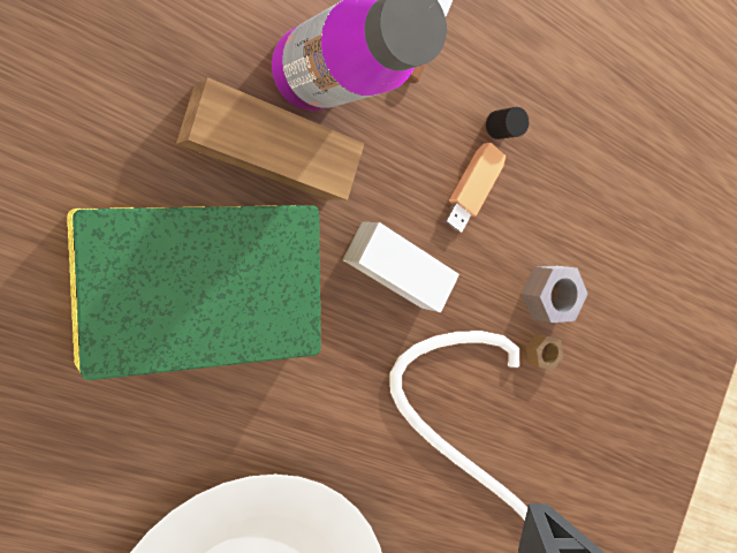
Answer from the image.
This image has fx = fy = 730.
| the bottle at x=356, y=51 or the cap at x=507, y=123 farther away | the cap |
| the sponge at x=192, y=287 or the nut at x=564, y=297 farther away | the nut |
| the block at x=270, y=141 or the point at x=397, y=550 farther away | the point at x=397, y=550 |
